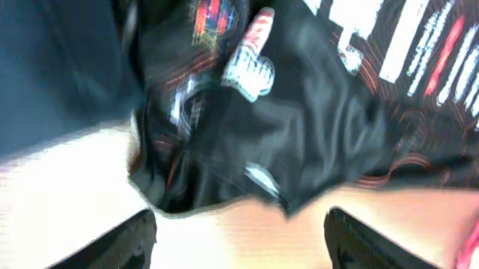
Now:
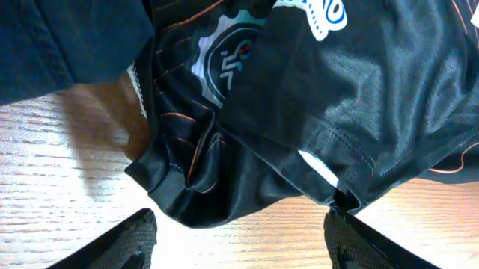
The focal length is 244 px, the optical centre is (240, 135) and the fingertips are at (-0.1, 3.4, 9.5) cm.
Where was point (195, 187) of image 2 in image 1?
[172, 190]
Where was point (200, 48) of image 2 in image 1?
[177, 99]
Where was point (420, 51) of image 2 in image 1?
[333, 98]
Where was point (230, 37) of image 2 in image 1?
[197, 92]
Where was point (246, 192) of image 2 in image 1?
[206, 194]
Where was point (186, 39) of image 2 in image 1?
[167, 94]
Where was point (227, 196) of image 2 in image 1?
[193, 196]
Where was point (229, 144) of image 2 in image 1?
[195, 163]
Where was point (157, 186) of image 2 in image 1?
[148, 187]
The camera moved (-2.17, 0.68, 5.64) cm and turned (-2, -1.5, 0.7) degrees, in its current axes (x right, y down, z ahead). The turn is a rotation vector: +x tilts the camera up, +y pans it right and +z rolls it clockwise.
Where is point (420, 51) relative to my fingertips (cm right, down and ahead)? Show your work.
In image 1: (333, 98)
Lens distortion: small
Corrected for the turn = (333, 98) rotated by (2, 1.5, -0.7) degrees = (340, 88)
Shift in x = 340 - 420 = -80 px
Pixels from centre = 340 - 240 = 100 px
Depth = (focal length × move right - pixels from centre × move ahead) / shift = (244 × (-2.17) - 100 × 5.64) / (-80) = (-529.48 - 564) / (-80) = -1093.48 / (-80) = 13.7 cm
Right of the camera ≈ 10.3 cm
Down from the camera ≈ -4.8 cm
From the fingertips = (right, down, depth) - fingertips = (10.3, -4.8, 13.7) - (-0.1, 3.4, 9.5) = (10.4, -8.2, 4.2) cm
Between the fingers? no
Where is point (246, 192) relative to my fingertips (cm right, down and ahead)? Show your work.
In image 1: (206, 194)
Lens distortion: small
Corrected for the turn = (206, 194) rotated by (2, 1.5, -0.7) degrees = (213, 185)
Shift in x = 213 - 246 = -33 px
Pixels from centre = 213 - 240 = -27 px
Depth = (focal length × move right - pixels from centre × move ahead) / shift = (244 × (-2.17) - (-27) × 5.64) / (-33) = (-529.48 - (-152.28)) / (-33) = -377.2 / (-33) = 11.4 cm
Right of the camera = (x - centre x) × depth / focal length = (246 - 240) × 11.4 / 244 = 0.3 cm
Down from the camera = (y - centre y) × depth / focal length = (192 - 135) × 11.4 / 244 = 2.7 cm
From the fingertips = (right, down, depth) - fingertips = (0.3, 2.7, 11.4) - (-0.1, 3.4, 9.5) = (0.4, -0.7, 1.9) cm
Between the fingers? no
